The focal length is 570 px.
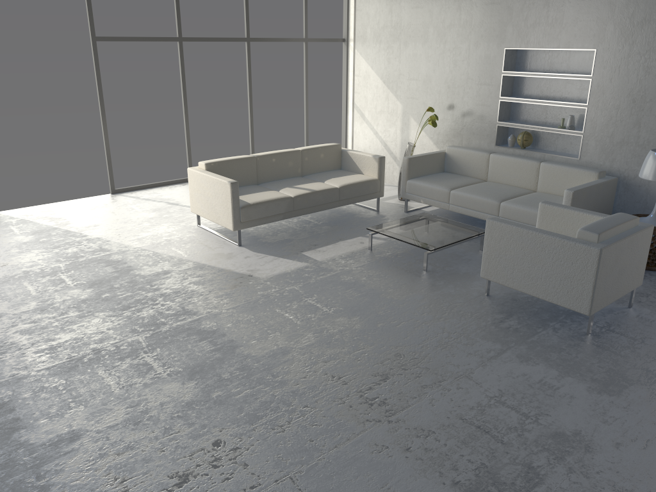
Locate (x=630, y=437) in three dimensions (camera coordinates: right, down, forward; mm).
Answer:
(1406, 891, 2640)

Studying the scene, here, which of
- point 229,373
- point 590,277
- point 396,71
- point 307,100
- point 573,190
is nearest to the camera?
point 229,373

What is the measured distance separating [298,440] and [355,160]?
4.06 m

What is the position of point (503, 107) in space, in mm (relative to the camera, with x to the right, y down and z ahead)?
(1828, -1440, 5927)

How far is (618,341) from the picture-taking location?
11.4 feet

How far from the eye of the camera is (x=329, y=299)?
4.04 m

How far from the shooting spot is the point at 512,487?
2344 mm

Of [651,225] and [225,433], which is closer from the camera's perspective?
[225,433]

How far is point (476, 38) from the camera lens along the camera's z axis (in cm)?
591

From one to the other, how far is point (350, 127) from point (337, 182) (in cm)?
324

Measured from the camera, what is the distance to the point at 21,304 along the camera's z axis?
3944 mm

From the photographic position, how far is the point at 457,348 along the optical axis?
3400 mm

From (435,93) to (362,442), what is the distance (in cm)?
480

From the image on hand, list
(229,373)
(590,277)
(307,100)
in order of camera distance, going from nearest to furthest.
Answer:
(229,373), (590,277), (307,100)

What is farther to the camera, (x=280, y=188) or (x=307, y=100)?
(x=307, y=100)

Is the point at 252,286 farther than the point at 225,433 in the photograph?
Yes

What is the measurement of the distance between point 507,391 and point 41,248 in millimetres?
4088

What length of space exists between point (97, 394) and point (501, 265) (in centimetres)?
263

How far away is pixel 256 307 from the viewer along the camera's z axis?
3.92 metres

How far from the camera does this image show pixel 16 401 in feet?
9.46

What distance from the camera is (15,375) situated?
3115 millimetres

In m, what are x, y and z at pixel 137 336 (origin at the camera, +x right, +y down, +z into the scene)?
(-1.18, 0.56, 3.52)

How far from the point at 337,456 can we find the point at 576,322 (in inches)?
80.3
